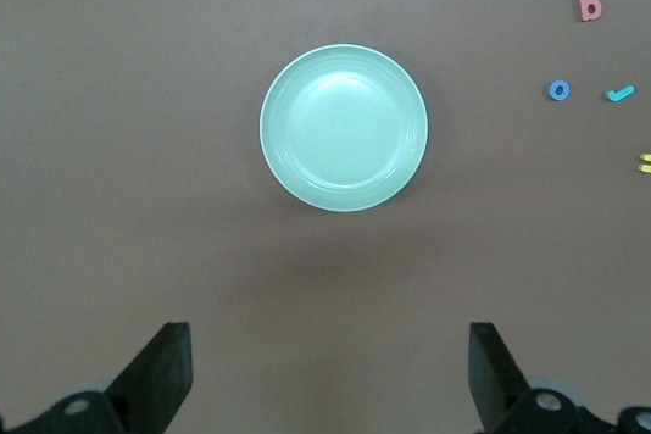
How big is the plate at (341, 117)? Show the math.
Actual span ≈ 19.8 cm
Edge pixels: (343, 44), (343, 211)
Span in the image = 211 - 44 = 167 px
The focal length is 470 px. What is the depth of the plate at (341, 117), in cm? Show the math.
Distance from the camera = focal length × actual span / span in the image = 470 × 19.8 / 167 = 55.7 cm
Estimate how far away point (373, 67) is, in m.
0.562
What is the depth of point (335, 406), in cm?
63.7
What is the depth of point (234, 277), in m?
0.602
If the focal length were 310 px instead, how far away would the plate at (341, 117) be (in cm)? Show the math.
Distance from the camera = focal length × actual span / span in the image = 310 × 19.8 / 167 = 36.8 cm
